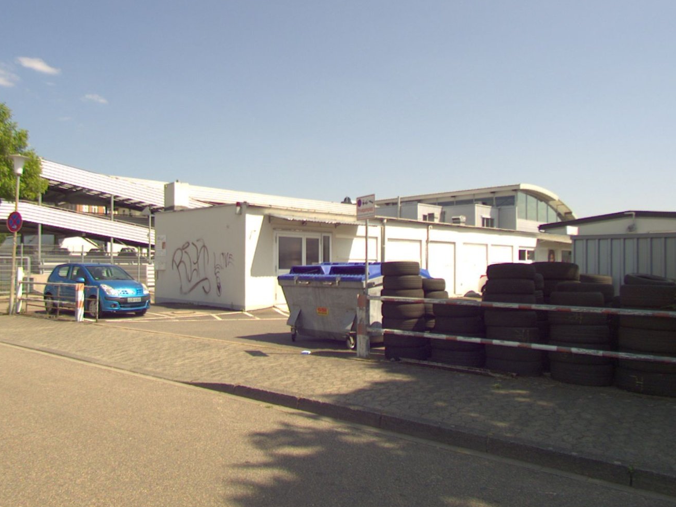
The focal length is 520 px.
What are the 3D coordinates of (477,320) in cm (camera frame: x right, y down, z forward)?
(186, 88, 728)

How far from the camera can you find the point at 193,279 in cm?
1756

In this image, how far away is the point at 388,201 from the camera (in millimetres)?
71918

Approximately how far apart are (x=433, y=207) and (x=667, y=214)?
2372 centimetres

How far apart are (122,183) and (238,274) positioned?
24.9 m

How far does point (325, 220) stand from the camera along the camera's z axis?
58.5ft

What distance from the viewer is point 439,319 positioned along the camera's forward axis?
26.3 ft

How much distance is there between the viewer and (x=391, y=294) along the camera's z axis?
7584 mm

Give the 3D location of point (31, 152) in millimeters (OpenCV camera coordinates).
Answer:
(-16990, -5462, 26762)

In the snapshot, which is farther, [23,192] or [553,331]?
[23,192]

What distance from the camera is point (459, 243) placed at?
80.1 feet

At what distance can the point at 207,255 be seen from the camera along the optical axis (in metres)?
17.0

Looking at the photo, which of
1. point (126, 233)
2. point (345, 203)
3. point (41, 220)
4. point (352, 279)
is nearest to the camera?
point (352, 279)

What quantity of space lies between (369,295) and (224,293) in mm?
9546

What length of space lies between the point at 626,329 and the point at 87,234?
3488 centimetres

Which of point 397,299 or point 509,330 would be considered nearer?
point 509,330

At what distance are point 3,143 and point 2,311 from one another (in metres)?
12.7

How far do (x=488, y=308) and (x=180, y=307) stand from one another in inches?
495

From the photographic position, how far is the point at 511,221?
203ft

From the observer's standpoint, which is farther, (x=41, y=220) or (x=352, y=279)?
(x=41, y=220)

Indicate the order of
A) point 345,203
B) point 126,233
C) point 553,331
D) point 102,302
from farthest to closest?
point 345,203
point 126,233
point 102,302
point 553,331

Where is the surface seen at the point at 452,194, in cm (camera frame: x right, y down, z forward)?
(1380, -707, 6565)

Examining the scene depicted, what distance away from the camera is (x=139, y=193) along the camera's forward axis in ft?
122
